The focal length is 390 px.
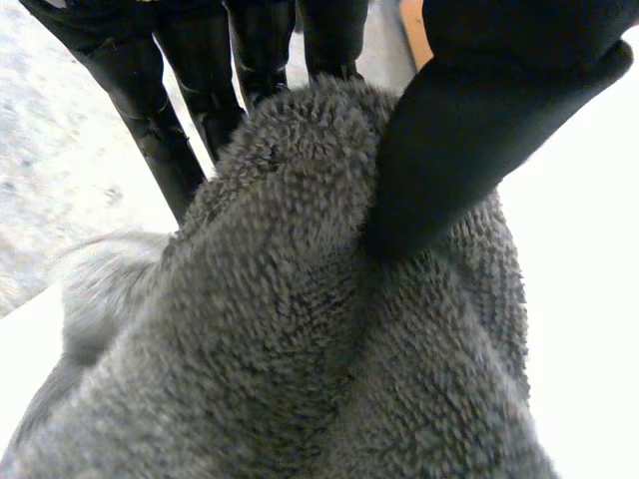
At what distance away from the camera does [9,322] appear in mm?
522

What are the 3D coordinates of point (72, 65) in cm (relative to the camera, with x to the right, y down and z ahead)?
(-38.2, -27.4, 59.8)

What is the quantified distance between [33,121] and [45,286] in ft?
0.803

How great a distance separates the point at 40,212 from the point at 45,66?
21.6cm

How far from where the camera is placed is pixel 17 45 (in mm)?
552

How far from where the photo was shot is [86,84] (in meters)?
0.613

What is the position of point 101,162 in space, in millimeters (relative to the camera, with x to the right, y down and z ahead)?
(-355, -131, 631)

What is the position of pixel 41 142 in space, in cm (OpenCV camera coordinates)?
(-41.3, -14.9, 57.4)

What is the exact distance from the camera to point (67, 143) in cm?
59.7

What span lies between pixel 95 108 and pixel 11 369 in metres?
0.415

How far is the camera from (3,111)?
21.37 inches

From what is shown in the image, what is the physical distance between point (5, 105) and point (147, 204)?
0.233 m

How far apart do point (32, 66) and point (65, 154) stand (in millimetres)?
128

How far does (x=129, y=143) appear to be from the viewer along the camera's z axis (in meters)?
0.661

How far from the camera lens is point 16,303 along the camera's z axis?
0.558m

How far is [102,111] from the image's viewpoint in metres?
0.630

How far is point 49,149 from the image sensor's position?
1.907 feet

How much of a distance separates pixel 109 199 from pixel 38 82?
19.1cm
